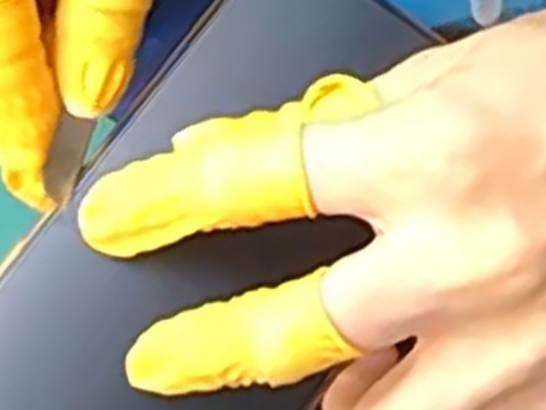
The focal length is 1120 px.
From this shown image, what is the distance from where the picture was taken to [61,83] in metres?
0.249

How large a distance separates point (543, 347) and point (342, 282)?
4.2cm

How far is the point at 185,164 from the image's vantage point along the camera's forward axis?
0.233m

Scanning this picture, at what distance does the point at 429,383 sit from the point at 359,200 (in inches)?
1.58

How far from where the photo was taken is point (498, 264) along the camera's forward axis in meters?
0.213

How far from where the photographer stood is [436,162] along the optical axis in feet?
0.698

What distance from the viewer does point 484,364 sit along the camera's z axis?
0.225 meters

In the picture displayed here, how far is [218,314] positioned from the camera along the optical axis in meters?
0.229

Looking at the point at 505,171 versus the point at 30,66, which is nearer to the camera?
the point at 505,171

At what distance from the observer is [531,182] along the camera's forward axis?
21.6 centimetres

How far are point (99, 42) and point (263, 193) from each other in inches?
2.16

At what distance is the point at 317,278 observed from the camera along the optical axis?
218mm

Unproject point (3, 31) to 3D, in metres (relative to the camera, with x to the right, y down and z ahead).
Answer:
(-0.057, -0.036, 0.232)

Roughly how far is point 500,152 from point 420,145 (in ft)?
0.048

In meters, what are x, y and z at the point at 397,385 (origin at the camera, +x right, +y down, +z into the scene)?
(0.025, 0.037, 0.233)

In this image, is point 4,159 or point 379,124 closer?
point 379,124

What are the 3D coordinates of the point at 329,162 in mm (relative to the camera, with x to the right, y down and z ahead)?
(11, -8, 220)

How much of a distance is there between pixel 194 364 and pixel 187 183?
0.120ft

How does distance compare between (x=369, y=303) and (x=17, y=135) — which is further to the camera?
(x=17, y=135)

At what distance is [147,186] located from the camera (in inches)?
9.45

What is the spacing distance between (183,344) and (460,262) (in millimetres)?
59
